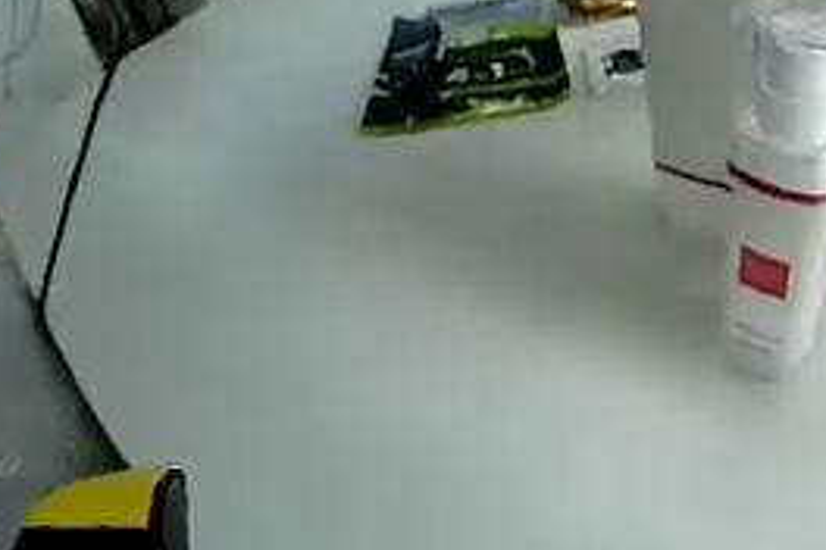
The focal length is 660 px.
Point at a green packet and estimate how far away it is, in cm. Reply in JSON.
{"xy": [458, 64], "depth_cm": 39.2}
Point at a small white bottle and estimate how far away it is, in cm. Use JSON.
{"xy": [793, 126], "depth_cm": 13.7}
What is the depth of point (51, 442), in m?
0.231
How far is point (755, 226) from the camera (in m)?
0.158
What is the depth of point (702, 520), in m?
0.167
